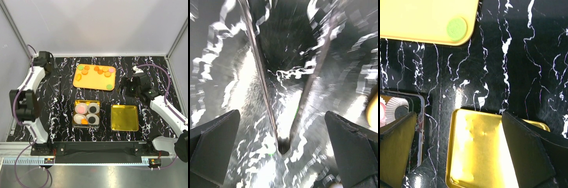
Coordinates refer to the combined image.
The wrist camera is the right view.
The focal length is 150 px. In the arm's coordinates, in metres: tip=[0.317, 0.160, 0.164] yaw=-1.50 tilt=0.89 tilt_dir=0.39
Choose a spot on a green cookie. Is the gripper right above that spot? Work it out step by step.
Green cookie: at (456, 28)
Going straight down, the gripper lands at: (489, 102)
Error right in the image ≈ -0.057 m
Error up in the image ≈ 0.143 m
Image right, in the arm's axes = (cos(yaw), sin(yaw)) = (cos(-1.50), sin(-1.50)) = (0.071, -0.997)
Image up, in the arm's axes = (-sin(yaw), cos(yaw)) = (0.997, 0.071)
Move = error right · image right + error up · image up = -0.057 · (0.071, -0.997) + 0.143 · (0.997, 0.071) = (0.139, 0.067) m
New position = tip + move = (0.317, 0.160) + (0.139, 0.067) = (0.456, 0.227) m
Length of the move = √(0.139² + 0.067²) = 0.154 m
Lined up (within 0.02 m)? 0.154 ≥ 0.02, so no
